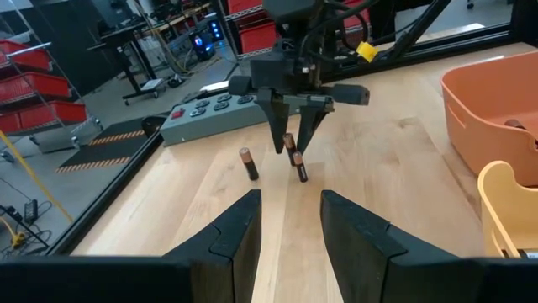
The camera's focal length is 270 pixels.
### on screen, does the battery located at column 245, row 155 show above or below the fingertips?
above

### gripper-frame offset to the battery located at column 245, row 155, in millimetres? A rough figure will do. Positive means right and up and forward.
-46, -74, 255

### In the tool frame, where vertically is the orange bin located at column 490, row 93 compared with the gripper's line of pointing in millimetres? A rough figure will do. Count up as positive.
11

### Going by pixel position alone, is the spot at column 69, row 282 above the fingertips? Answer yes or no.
no

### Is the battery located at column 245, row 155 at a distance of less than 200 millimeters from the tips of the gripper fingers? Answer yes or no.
no

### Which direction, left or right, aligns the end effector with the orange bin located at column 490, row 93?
right

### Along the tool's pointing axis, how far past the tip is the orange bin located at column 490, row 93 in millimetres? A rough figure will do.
247

